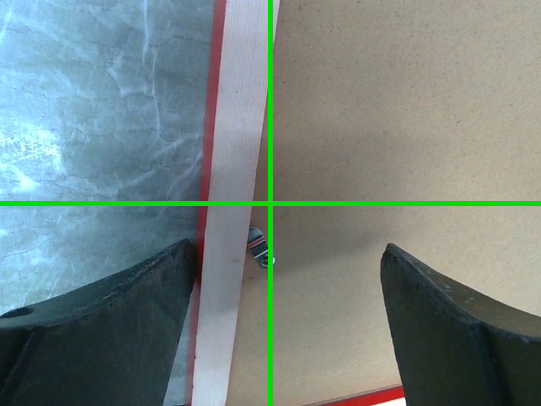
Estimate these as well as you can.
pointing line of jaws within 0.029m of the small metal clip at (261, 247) Yes
